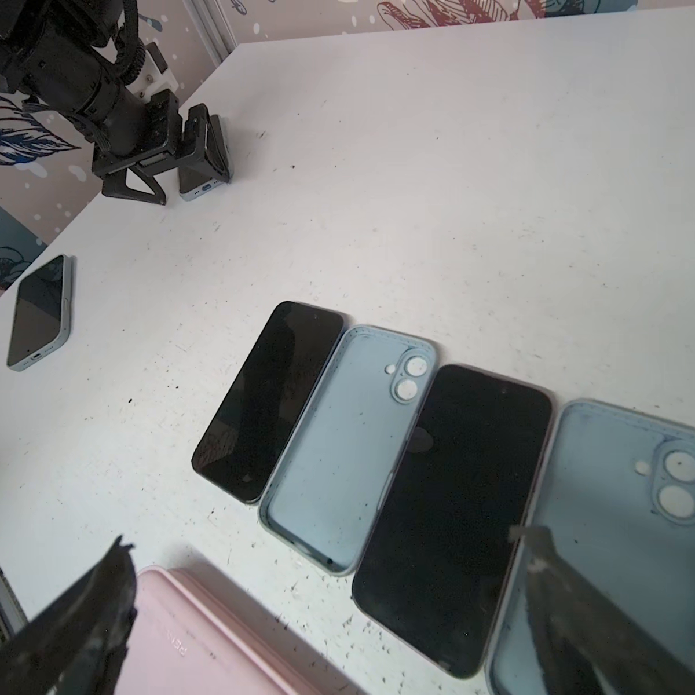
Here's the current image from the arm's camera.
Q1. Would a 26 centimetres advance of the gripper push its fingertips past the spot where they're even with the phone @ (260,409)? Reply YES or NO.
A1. YES.

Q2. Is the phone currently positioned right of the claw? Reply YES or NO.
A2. NO.

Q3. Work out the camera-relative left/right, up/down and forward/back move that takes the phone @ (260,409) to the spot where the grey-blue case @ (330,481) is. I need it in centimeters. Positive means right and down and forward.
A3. [+5.2, +3.8, -3.9]

